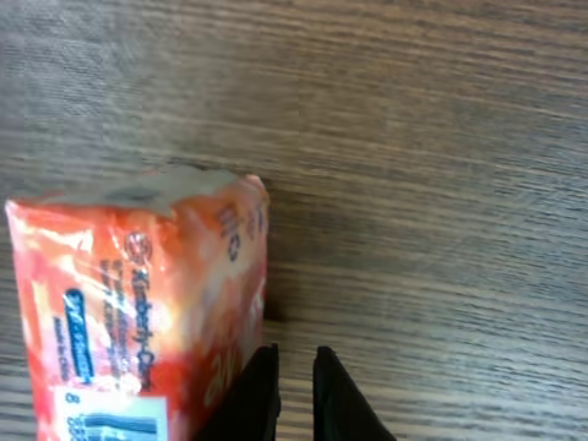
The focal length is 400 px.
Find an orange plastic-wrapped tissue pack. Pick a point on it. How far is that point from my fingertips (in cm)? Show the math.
Where the fingertips would meet: pixel (294, 365), depth ≈ 9.5 cm
Orange plastic-wrapped tissue pack: pixel (140, 249), depth ≈ 5.4 cm
Ahead = object depth - fingertip depth = 5.4 - 9.5 = -4.1 cm
Right of the fingertips ≈ -2.1 cm
Down from the fingertips ≈ -3.1 cm
Straight-line distance = √(ahead² + right² + down²) = √((-4.1)² + (-2.1)² + (-3.1)²) = 5.6 cm
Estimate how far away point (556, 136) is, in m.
0.095
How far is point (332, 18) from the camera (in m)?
0.091
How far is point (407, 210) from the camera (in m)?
0.100
